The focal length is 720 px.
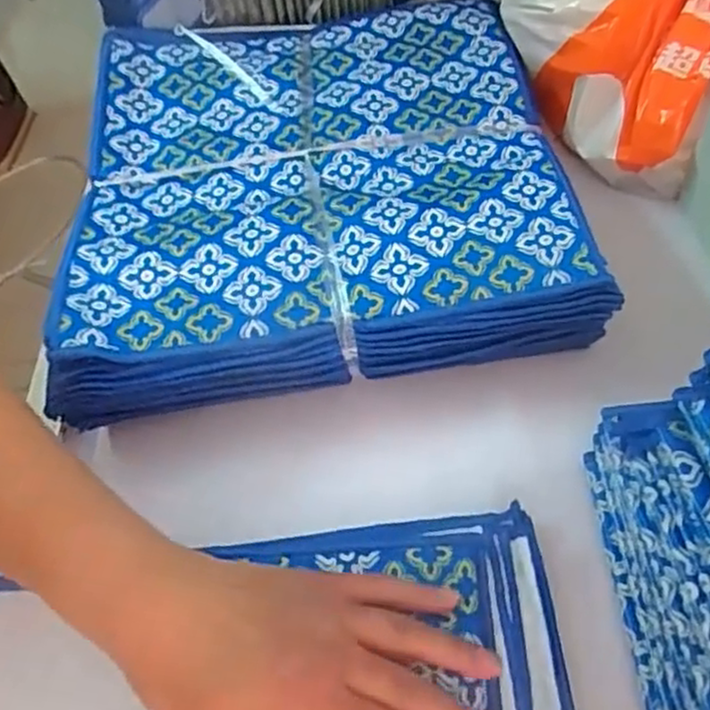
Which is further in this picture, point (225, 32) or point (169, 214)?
point (225, 32)

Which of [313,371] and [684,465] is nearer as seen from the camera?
[684,465]

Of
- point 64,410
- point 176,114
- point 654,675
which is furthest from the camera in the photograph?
point 176,114

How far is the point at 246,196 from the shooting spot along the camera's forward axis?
0.453 m

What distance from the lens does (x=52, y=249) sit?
1.506m

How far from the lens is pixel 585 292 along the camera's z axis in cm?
36.7

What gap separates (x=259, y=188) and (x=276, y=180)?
1.2cm

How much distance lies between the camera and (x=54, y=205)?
1.689 metres

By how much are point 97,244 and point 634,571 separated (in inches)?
13.36

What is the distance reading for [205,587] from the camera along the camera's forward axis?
12.70 inches

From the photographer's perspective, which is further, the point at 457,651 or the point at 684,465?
the point at 457,651

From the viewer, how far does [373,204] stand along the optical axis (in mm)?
421

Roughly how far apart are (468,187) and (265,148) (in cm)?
14.0

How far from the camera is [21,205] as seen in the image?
1.667 m

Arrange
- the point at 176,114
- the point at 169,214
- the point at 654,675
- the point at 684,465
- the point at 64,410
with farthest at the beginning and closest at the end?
the point at 176,114, the point at 169,214, the point at 64,410, the point at 654,675, the point at 684,465

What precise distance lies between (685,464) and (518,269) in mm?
143

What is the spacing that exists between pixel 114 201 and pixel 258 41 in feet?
0.565

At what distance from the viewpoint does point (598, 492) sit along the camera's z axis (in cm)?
36.2

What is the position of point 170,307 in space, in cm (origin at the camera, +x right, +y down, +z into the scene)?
(-9.9, -2.7, 40.1)

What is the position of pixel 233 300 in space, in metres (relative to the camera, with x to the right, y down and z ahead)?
(-0.065, -0.031, 0.400)

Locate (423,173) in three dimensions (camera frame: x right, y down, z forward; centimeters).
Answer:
(4.3, -11.4, 43.8)

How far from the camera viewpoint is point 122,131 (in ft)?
1.616

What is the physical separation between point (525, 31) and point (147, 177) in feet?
0.878
